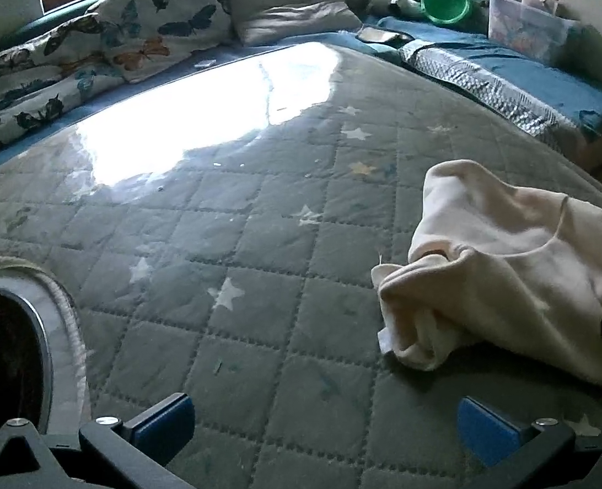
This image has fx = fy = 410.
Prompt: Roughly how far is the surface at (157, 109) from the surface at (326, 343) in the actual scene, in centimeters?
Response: approx. 37.9 cm

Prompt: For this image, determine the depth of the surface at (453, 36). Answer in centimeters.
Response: approx. 162.5 cm

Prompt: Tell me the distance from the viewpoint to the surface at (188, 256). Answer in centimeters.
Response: approx. 28.7 cm

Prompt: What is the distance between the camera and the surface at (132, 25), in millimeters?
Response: approx. 1429 mm

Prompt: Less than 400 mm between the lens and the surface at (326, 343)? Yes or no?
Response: yes

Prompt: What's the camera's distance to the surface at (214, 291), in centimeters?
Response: approx. 26.3 cm

